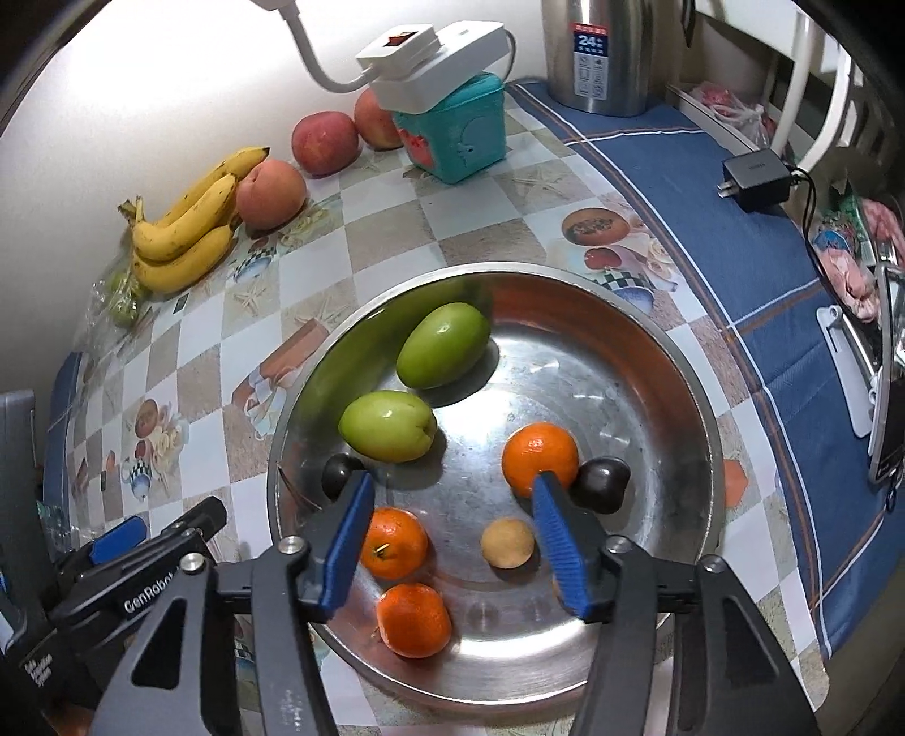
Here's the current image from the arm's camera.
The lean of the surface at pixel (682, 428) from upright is 30°.
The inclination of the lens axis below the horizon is 65°.
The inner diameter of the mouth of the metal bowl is 22.2 cm.
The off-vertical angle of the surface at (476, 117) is 7°.
